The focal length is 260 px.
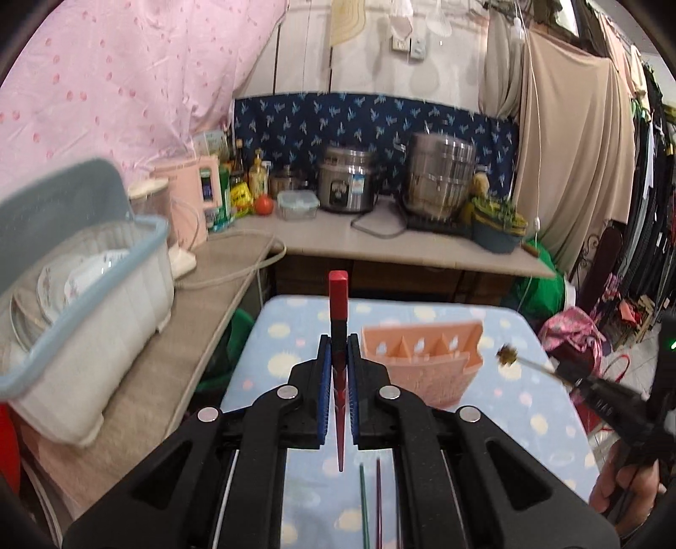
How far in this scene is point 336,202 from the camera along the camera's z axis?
38.15 inches

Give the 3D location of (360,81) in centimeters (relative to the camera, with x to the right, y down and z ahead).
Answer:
(10.7, -95.2, 102.4)

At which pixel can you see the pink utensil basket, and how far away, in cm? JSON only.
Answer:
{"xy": [422, 362], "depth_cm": 28.5}

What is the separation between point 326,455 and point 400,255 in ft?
1.921

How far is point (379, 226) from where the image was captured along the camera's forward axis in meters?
0.948

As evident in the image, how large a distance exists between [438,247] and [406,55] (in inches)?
39.82

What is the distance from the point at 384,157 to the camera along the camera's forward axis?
1144 mm

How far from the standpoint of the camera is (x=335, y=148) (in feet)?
2.995

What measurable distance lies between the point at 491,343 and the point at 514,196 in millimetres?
938

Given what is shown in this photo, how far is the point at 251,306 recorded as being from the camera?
2.726ft

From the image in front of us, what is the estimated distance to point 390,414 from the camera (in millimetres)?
68

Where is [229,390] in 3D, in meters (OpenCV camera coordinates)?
(-0.184, 0.196, 0.379)

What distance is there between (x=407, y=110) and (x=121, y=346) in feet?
4.224

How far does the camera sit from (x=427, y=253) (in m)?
0.788

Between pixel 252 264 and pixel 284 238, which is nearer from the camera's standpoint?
pixel 252 264

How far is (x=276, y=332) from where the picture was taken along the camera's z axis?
50.8 centimetres

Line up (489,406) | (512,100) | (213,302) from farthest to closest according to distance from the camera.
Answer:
(512,100), (213,302), (489,406)

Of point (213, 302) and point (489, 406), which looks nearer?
point (489, 406)

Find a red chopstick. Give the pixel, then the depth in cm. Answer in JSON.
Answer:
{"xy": [338, 295], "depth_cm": 10.2}
